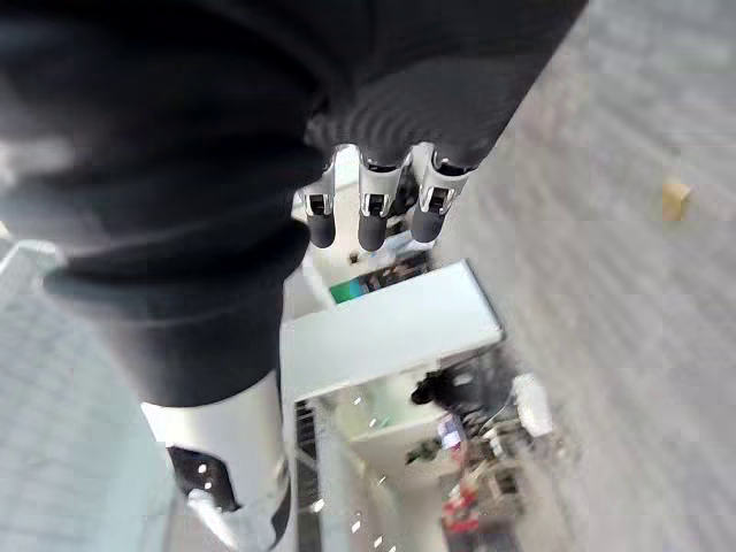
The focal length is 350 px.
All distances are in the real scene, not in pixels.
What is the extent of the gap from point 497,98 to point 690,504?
1393mm

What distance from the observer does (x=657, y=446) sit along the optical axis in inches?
39.67

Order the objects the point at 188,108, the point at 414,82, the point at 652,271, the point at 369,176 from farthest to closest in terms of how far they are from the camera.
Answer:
the point at 652,271
the point at 369,176
the point at 414,82
the point at 188,108

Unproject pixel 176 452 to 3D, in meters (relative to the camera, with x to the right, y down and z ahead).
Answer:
(-0.037, 0.033, 0.069)

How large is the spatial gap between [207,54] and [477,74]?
53mm

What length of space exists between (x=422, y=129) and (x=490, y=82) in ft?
0.058

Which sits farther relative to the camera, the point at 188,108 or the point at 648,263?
the point at 648,263

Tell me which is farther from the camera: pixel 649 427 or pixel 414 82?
pixel 649 427

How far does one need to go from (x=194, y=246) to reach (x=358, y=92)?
1.65 inches

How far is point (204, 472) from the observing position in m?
0.070

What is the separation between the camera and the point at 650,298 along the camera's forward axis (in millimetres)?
911

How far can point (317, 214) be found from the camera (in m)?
0.159

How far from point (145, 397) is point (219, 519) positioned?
33 mm

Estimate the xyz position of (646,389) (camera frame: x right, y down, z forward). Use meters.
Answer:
(0.830, 0.290, 0.995)

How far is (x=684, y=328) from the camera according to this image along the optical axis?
33.06 inches

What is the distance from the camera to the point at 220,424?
6.8 centimetres

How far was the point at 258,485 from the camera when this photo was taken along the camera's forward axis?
0.251 feet

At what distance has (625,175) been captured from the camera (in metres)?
0.881

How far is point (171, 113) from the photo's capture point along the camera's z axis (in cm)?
4.1

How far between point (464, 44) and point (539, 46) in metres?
0.016

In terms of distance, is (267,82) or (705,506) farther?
(705,506)

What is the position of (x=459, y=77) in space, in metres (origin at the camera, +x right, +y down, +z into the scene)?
(0.020, -0.042, 0.069)

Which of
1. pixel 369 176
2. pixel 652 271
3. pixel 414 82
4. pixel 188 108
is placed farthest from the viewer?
pixel 652 271
